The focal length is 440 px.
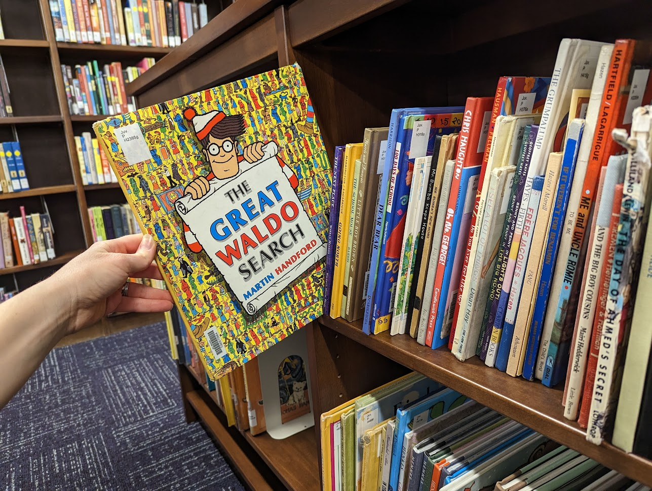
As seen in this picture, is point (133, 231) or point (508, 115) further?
point (133, 231)

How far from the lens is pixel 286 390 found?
125cm

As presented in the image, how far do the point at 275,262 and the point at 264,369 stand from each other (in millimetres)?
563

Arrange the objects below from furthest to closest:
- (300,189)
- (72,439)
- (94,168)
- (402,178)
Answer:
(94,168)
(72,439)
(300,189)
(402,178)

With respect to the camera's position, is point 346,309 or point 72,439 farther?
point 72,439

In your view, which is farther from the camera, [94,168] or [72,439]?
[94,168]

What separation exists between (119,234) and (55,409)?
1.19m

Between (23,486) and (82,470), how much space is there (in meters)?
0.18

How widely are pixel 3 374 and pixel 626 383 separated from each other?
82 cm

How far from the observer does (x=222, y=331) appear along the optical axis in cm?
70

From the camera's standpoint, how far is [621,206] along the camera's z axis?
0.36m

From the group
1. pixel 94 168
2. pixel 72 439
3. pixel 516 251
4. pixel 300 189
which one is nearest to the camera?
pixel 516 251

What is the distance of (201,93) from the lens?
0.65 meters

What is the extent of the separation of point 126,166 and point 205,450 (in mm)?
1286

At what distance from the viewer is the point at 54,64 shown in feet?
8.02

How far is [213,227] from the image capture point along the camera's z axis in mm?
673

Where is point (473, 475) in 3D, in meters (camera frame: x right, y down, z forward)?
(0.20, 0.32, 0.60)

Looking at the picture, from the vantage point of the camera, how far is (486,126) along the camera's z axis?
54 cm

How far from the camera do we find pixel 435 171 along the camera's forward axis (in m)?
0.59

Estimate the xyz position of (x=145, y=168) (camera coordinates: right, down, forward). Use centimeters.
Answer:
(-26, -11, 64)

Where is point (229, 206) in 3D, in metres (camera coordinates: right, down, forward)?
(-0.15, -0.06, 0.67)

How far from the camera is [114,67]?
2658mm

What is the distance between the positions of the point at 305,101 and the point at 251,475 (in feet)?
3.56
